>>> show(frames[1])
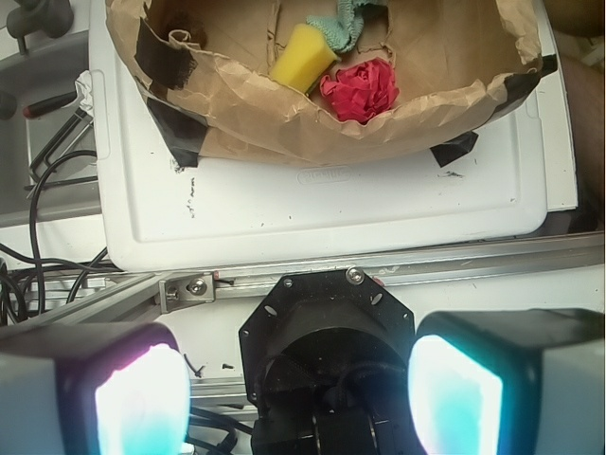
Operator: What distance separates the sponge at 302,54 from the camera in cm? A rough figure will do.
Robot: Approximately 25 cm
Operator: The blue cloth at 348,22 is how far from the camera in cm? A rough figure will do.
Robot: Approximately 25 cm
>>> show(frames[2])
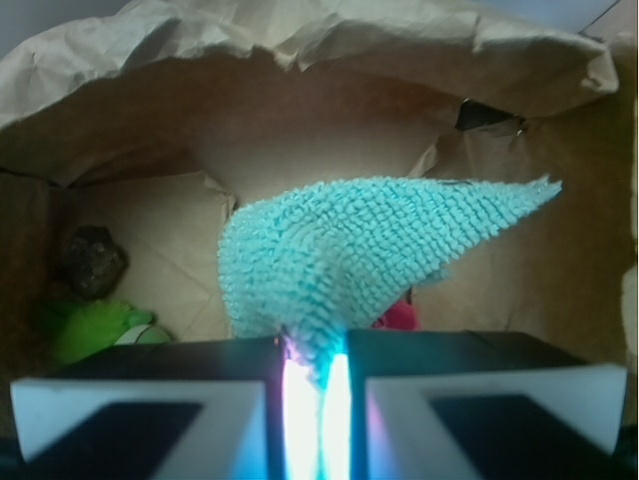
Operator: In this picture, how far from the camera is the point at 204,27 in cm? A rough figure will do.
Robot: Approximately 9 cm
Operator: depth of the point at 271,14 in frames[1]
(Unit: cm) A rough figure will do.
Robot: Approximately 28 cm
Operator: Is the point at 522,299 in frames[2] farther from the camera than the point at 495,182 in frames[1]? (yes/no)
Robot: No
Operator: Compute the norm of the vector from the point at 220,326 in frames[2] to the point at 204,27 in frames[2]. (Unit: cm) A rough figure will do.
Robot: Approximately 15 cm
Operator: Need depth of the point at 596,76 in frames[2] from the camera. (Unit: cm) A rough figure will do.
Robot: Approximately 8 cm
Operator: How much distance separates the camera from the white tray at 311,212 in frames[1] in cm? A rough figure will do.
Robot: Approximately 28 cm
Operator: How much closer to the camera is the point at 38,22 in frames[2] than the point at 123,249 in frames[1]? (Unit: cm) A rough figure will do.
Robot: 8 cm
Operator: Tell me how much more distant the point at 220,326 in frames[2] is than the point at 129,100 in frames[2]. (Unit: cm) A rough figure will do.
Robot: Approximately 5 cm
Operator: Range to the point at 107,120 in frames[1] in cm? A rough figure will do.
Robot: Approximately 29 cm
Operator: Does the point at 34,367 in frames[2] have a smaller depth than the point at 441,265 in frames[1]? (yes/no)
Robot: Yes
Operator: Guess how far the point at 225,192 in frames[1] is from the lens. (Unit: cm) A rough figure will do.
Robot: Approximately 28 cm
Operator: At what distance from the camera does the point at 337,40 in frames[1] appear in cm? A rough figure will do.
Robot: Approximately 25 cm
